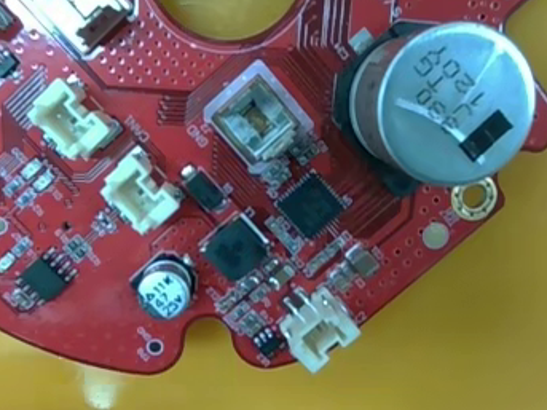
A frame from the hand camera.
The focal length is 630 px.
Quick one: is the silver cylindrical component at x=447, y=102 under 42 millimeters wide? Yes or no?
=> Yes
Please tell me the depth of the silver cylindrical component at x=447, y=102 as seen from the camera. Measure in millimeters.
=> Maybe 61 millimeters.
